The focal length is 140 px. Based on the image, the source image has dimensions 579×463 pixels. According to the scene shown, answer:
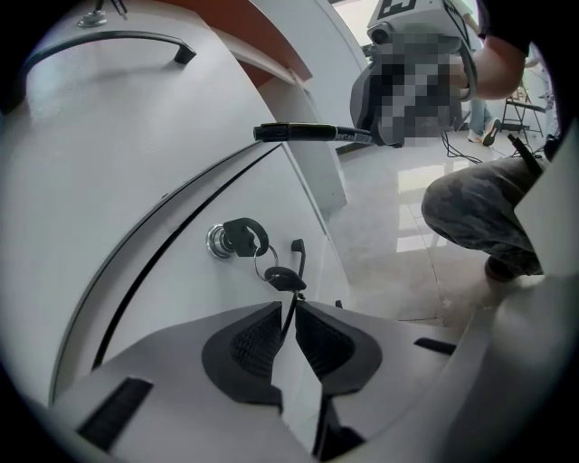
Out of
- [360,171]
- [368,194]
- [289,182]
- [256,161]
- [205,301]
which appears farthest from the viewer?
[360,171]

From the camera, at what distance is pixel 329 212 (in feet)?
2.580

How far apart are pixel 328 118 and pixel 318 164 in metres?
1.160

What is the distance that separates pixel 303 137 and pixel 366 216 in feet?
2.203

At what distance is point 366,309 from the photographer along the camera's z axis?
358 millimetres

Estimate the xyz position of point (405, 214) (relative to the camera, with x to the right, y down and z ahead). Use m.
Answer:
(0.536, -0.084, 0.517)

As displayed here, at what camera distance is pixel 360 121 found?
0.087m

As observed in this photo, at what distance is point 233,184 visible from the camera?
97 mm

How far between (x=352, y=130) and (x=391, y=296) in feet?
1.544

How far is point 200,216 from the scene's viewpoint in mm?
71

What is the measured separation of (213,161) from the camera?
0.243ft

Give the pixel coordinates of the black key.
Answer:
(238, 238)

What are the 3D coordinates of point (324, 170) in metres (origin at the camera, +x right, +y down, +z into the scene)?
(0.187, -0.333, 0.679)

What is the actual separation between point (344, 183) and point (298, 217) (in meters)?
0.839

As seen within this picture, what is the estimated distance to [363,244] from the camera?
0.531 m

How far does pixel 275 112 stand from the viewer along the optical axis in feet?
1.710

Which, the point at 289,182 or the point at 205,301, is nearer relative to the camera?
the point at 205,301

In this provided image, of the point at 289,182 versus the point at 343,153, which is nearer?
the point at 289,182
